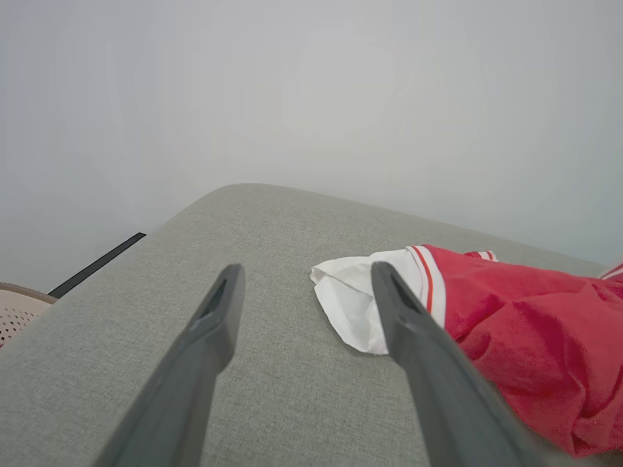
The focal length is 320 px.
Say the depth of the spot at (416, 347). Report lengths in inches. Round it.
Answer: 3
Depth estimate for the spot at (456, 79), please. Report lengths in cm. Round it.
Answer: 52
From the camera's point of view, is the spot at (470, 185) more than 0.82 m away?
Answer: nope
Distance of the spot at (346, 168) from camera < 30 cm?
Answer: nope
